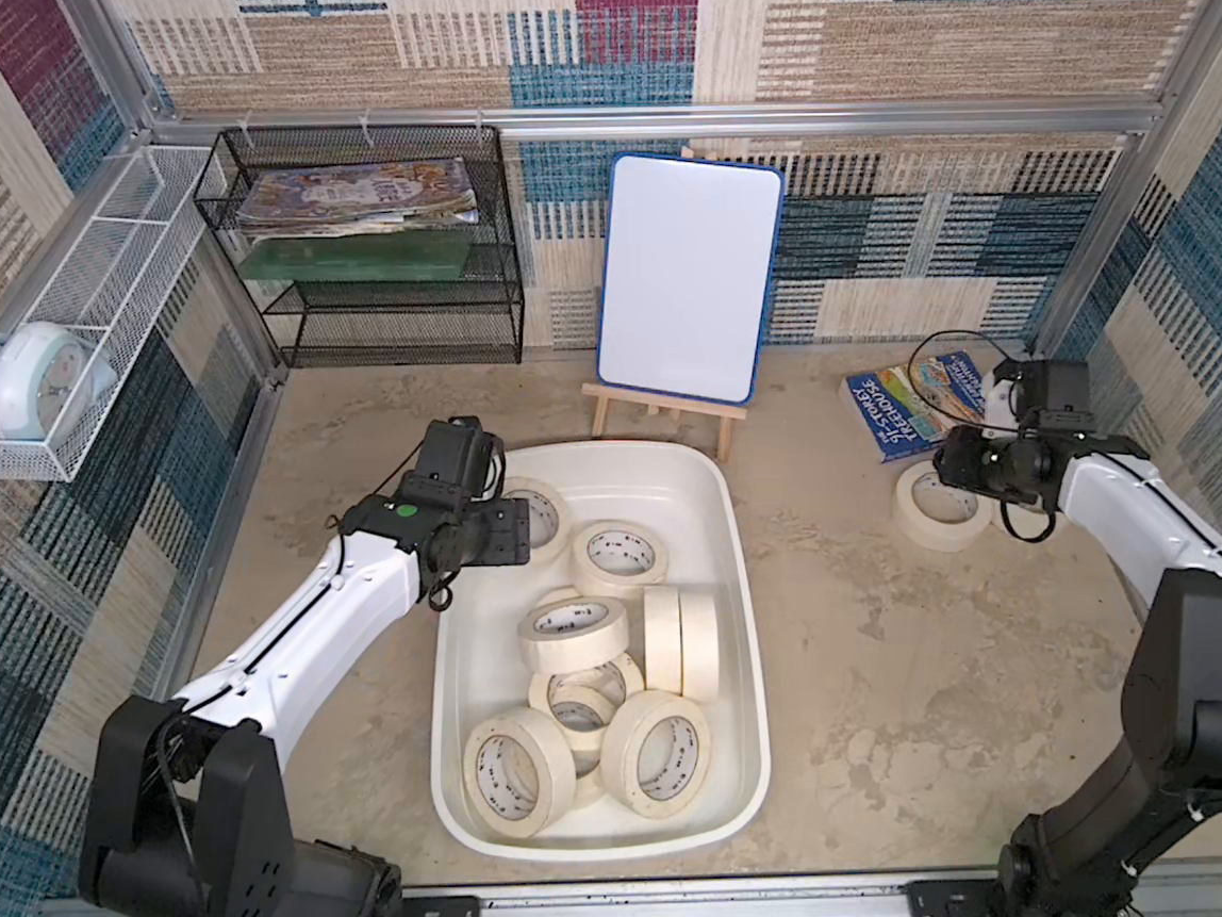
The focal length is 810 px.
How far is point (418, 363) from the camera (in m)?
1.262
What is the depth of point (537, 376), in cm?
121.8
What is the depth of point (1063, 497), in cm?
67.3
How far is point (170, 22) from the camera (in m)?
0.879
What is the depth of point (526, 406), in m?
1.171
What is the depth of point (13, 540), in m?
0.748
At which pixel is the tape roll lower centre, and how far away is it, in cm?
(587, 700), 85.5 cm
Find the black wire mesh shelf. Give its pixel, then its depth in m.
(398, 245), 1.060 m
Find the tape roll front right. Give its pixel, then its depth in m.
(655, 749), 0.848 m
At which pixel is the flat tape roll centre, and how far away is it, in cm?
(575, 633), 81.5 cm
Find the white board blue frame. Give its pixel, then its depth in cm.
(688, 262), 101.3 cm
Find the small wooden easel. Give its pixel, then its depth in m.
(726, 413), 1.054 m
